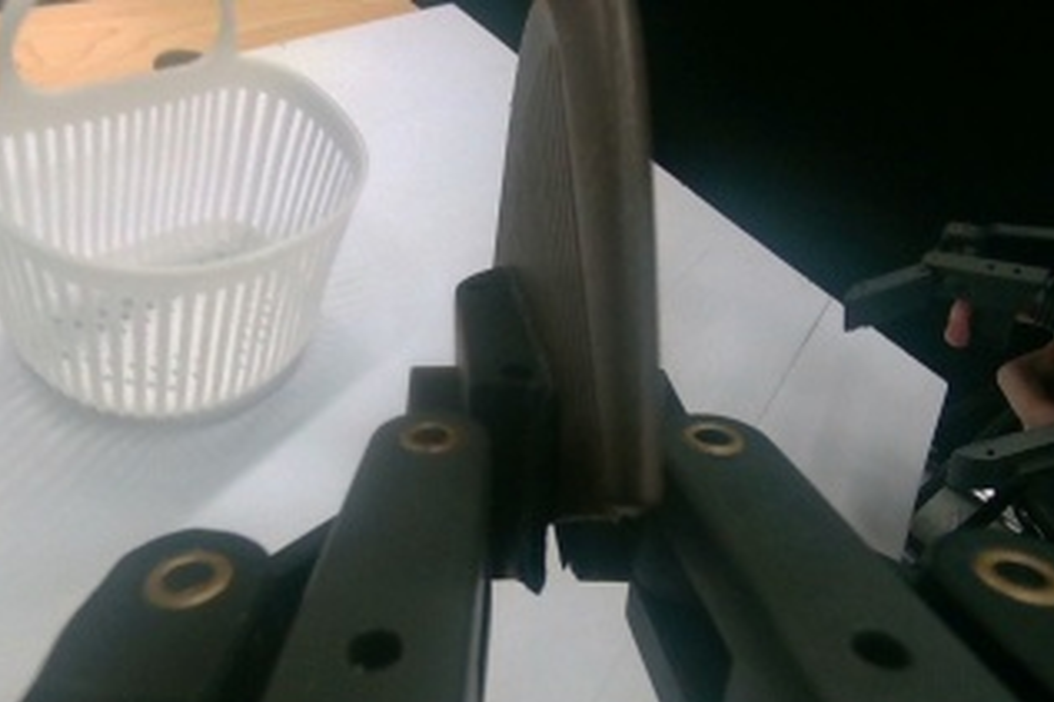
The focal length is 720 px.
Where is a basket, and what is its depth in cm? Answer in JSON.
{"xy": [161, 187], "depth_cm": 30.5}
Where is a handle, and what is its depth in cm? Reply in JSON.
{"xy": [8, 84], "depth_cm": 22.3}
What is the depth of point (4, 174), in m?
0.242
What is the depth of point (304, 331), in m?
0.306
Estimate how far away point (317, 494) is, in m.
0.295
